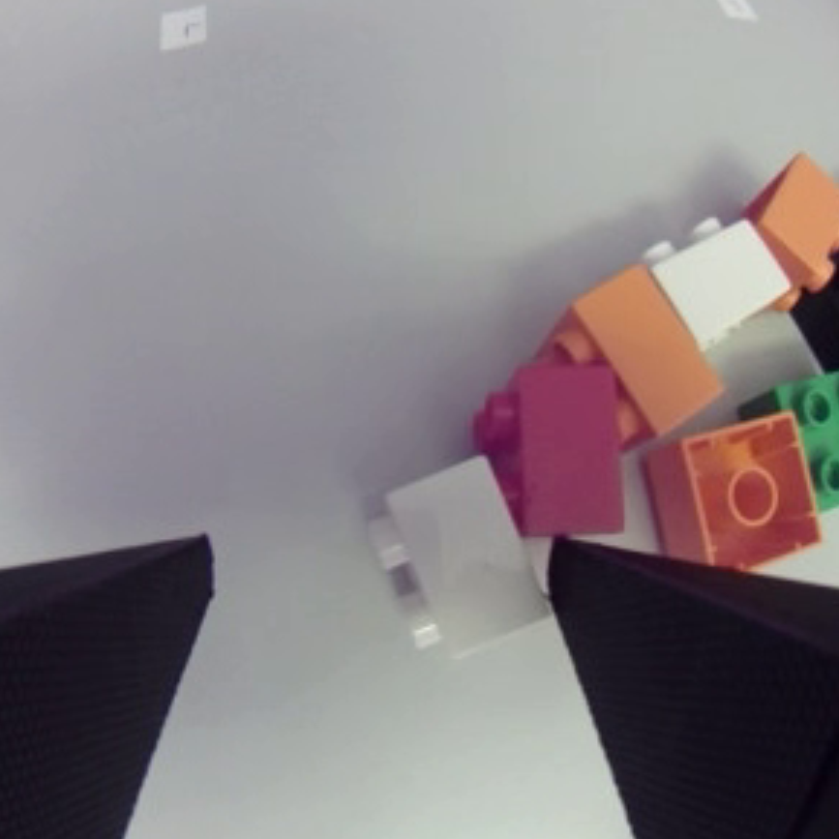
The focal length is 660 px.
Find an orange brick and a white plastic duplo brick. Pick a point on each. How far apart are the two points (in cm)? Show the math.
Orange brick: pixel (619, 329), depth: about 12.3 cm
White plastic duplo brick: pixel (721, 280), depth: about 12.7 cm
Gap in the image plane: about 2.8 cm
Depth gap = 12.7 - 12.3 = 0.4 cm
Distance = sqrt(gap in the image plane^2 + depth gap^2) = sqrt(2.8^2 + 0.4^2) = 2.8 cm
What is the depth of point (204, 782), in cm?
12.5
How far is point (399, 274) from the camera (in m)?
0.16
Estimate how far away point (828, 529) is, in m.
0.14
